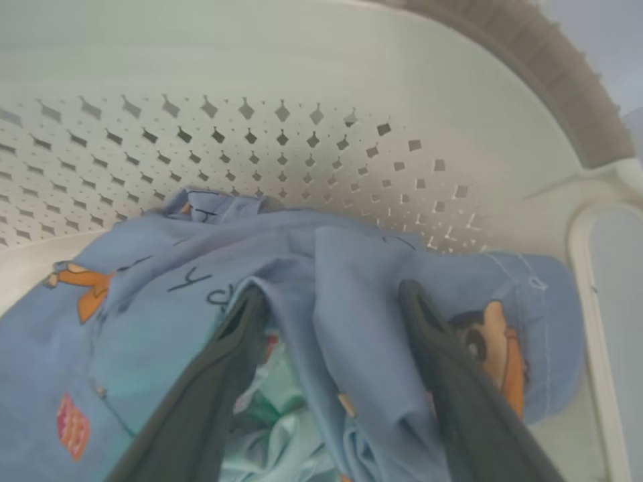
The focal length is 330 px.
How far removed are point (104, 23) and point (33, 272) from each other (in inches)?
6.86

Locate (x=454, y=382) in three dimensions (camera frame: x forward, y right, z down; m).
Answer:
(0.069, 0.028, 0.031)

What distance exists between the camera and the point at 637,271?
21.3cm

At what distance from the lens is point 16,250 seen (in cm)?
18.7

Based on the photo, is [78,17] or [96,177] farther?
[96,177]

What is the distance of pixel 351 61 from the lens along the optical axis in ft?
0.309

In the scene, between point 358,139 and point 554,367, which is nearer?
point 554,367

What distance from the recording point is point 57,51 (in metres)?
0.091

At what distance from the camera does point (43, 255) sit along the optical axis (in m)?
0.195

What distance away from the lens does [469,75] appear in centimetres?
8.7

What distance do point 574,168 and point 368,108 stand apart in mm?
63

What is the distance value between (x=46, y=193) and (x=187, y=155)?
2.77 inches

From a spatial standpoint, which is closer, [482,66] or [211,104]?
[482,66]

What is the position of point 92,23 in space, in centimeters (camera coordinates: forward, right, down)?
(8.8, -6.2, -5.9)

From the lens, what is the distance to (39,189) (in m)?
0.148

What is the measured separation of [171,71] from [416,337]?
0.343 ft

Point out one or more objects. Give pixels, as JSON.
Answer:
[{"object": "clothes", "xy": [149, 268]}]

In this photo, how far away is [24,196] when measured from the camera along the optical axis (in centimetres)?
14.9
